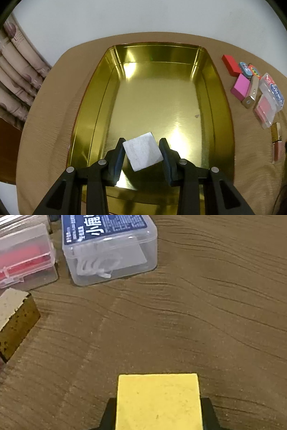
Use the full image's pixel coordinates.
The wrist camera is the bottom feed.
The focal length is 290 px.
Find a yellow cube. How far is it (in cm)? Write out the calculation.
Location: (157, 411)
Edge pixels: (115, 423), (203, 420)
Size in pixels = √((203 − 115)² + (423 − 420)²) = 88 px
Actual size ≈ 3.0 cm
Distance from the camera = focal length × actual size ÷ size in pixels = 290 × 3.0 ÷ 88 = 9.9 cm
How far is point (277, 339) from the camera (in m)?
0.157
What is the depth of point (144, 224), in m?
0.178
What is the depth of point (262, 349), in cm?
15.3
